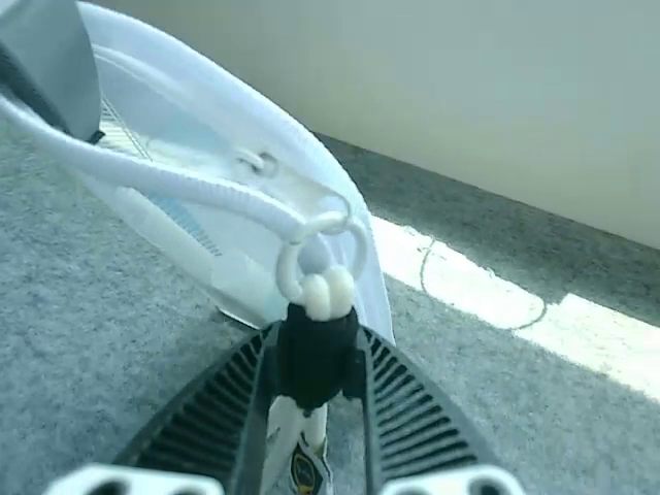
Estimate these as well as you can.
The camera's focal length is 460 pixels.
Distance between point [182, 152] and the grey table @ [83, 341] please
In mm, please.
199 mm
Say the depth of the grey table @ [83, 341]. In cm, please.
28.1 cm
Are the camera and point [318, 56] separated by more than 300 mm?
yep
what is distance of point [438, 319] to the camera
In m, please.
0.322 m
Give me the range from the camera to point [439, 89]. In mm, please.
436 mm
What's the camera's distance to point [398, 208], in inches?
16.7 in
